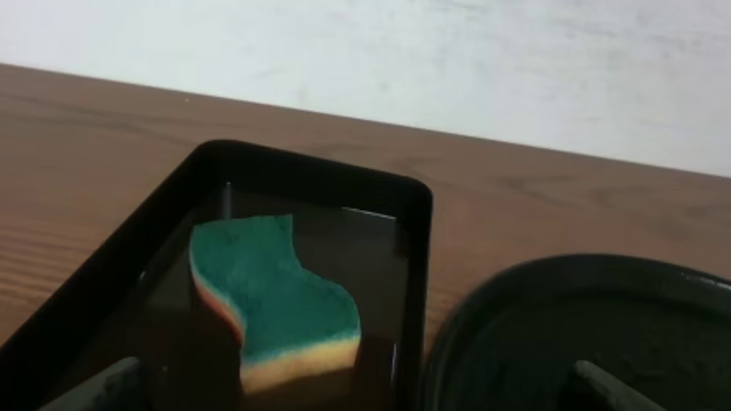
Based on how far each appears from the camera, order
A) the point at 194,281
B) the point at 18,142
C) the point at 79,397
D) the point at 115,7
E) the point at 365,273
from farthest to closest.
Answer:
the point at 115,7, the point at 18,142, the point at 365,273, the point at 194,281, the point at 79,397

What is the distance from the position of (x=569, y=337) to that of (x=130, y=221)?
286mm

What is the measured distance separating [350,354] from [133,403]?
0.689ft

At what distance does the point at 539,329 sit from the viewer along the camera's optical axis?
0.353m

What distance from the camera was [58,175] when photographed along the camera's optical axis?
424mm

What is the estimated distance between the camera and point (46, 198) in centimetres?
39.6

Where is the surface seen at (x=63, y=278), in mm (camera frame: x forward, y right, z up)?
(328, -188, -46)

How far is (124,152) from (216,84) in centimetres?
16.0

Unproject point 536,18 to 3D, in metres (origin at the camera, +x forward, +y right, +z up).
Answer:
(0.550, 0.176, 0.193)

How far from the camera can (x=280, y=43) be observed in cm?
56.9

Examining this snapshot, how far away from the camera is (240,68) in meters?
0.584

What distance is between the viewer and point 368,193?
42.9 centimetres

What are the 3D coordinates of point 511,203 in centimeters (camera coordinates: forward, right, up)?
(50.2, 13.7, 0.2)

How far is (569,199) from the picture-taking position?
52.6cm

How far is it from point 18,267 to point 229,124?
263 mm

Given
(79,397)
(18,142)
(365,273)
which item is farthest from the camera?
(18,142)

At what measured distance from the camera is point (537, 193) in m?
0.529

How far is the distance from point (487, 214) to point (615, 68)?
24.4 centimetres

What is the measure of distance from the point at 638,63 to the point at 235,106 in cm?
43.9

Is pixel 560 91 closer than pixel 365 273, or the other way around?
pixel 365 273

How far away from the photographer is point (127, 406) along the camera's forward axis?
0.282ft

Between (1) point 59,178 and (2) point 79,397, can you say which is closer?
(2) point 79,397

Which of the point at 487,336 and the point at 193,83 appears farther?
the point at 193,83
